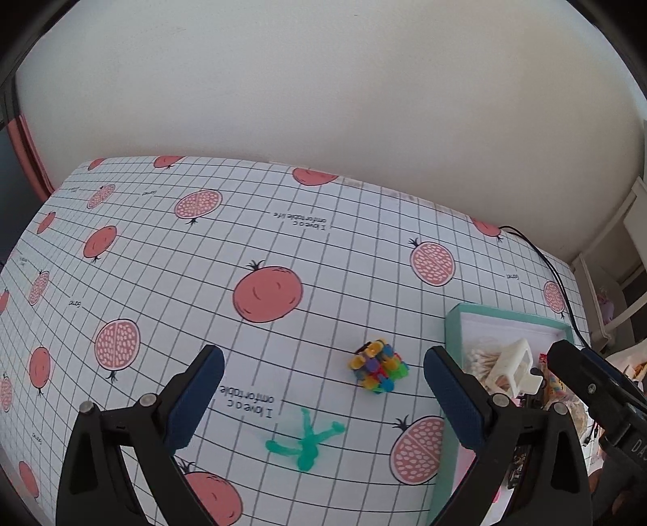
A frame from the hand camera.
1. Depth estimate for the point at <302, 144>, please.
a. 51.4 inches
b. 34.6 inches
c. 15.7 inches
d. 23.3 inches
c
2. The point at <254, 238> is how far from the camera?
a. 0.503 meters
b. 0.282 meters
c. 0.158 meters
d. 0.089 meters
b
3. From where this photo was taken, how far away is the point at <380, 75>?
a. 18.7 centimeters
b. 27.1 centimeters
b
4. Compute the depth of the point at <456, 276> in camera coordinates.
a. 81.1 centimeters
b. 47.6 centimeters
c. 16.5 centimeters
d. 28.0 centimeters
d
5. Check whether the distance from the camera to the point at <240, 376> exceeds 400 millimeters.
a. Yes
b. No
b
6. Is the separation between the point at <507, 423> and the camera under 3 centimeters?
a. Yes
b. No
b
